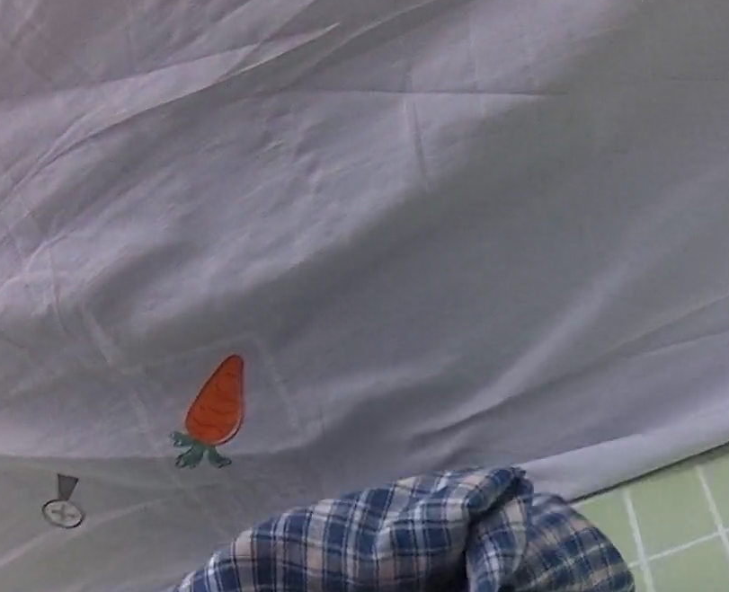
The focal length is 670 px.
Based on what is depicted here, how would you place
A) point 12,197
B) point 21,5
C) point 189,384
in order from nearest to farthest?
point 21,5, point 12,197, point 189,384

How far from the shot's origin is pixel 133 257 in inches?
11.40

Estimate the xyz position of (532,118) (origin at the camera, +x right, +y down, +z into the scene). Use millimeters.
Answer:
(62, -71, 250)

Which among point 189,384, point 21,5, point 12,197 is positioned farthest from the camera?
point 189,384

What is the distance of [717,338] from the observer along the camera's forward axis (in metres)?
0.288

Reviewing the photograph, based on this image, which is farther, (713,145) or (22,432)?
(22,432)

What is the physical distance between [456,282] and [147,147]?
0.478 feet

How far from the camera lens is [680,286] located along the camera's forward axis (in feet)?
0.925

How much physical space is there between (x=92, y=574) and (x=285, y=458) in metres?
0.180

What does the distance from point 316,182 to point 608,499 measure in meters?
0.202

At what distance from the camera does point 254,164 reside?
27.1 centimetres

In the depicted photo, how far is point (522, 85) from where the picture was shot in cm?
24.4

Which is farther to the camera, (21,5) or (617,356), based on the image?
(617,356)

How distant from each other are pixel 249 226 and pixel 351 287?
52 mm

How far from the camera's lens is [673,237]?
0.894ft

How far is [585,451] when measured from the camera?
12.45 inches

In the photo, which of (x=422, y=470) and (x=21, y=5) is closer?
(x=21, y=5)

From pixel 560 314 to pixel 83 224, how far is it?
221 millimetres

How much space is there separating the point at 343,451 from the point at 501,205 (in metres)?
0.153

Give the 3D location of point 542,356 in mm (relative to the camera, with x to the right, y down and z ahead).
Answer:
(83, 28, 307)

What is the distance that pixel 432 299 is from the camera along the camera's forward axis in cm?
29.7

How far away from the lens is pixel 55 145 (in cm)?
27.1

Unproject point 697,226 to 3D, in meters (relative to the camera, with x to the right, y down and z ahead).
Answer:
(0.143, -0.035, 0.268)
